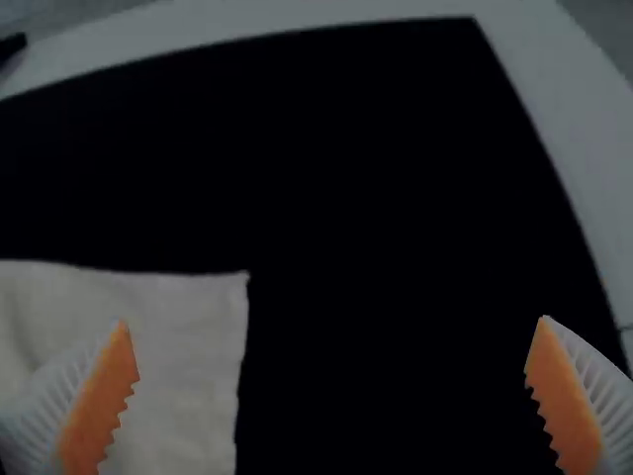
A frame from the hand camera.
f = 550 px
distance the towel @ (x=188, y=336) and point (x=239, y=352)
Answer in cm.
Answer:
4.7 cm
In terms of depth, which comes first from the camera: point (x=239, y=352) or point (x=253, y=32)?
Answer:
point (x=239, y=352)
I'd like the distance from the camera to point (x=581, y=182). Answer in cm.
Answer:
48.3 cm
For this image, determine the depth of the towel @ (x=188, y=336). Answer in cm.
Answer:
41.6 cm
Give the depth of point (x=611, y=392) relative to the camera. Answer in cm.
Answer:
9.5 cm
